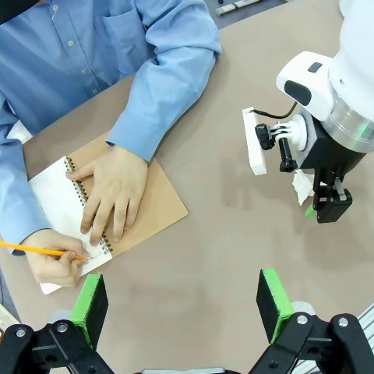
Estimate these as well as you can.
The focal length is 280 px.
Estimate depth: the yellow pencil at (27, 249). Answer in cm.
35.8cm.

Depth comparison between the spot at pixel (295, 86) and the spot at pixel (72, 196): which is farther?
The spot at pixel (72, 196).

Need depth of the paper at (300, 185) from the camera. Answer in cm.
41.8cm.

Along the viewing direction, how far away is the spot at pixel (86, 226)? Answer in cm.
42.4cm.

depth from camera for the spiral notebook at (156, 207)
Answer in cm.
44.6cm.

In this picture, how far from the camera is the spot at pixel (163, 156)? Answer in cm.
47.1cm.

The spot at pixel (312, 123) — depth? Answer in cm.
25.2cm.

